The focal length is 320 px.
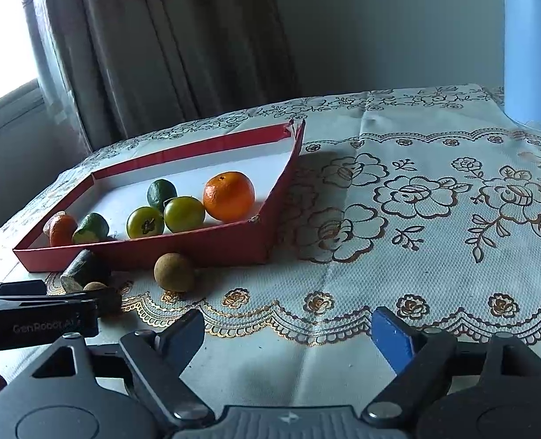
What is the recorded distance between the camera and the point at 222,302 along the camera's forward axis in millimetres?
200

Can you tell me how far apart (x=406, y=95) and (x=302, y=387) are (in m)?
0.504

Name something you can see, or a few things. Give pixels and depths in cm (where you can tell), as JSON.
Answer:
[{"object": "lace floral tablecloth", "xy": [490, 198]}, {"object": "tabletop", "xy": [423, 224], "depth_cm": 21.1}]

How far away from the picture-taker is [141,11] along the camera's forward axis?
778 mm

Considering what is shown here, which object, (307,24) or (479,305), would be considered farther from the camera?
(307,24)

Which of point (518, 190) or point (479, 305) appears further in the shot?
point (518, 190)

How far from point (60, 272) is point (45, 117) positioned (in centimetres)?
81.0

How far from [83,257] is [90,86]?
2.400ft

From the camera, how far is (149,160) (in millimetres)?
414

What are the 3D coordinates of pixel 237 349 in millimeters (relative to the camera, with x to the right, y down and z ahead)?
(-19, 69, 168)

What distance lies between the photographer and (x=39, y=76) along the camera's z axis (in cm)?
72.9

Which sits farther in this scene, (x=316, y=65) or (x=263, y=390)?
(x=316, y=65)

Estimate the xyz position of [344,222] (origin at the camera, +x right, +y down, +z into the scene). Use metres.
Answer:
(0.053, 0.002, 0.236)

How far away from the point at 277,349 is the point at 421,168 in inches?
8.28

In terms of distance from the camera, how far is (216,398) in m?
0.143

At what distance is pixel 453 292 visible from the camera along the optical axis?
15.8cm

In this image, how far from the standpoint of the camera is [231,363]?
0.160 metres

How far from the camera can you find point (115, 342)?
0.192 metres
